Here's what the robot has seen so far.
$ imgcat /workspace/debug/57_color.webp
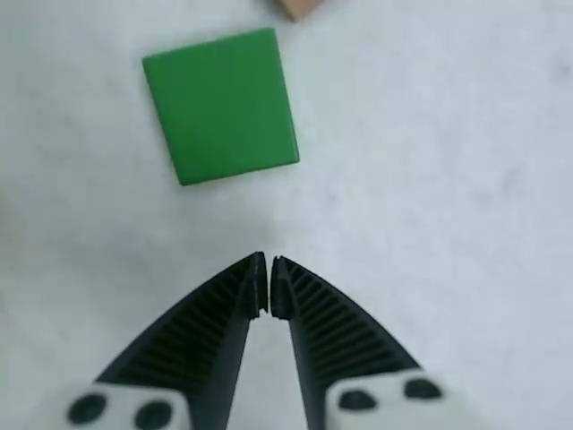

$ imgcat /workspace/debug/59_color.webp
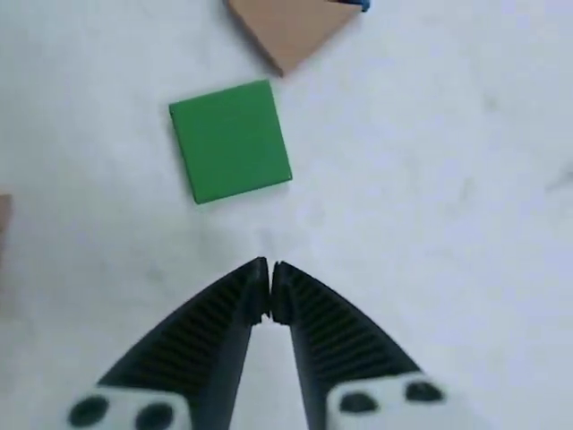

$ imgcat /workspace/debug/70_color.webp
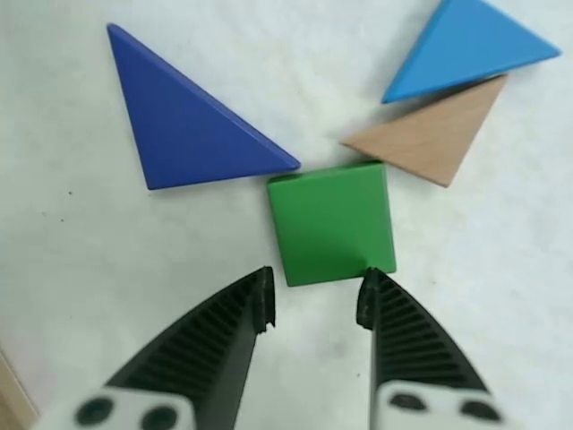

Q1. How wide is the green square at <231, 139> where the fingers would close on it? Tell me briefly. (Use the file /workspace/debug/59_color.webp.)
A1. The width of the green square at <231, 139> is 0.035 metres.

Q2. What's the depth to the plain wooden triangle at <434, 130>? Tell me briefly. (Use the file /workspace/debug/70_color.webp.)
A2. The camera is separated from the plain wooden triangle at <434, 130> by 0.112 metres.

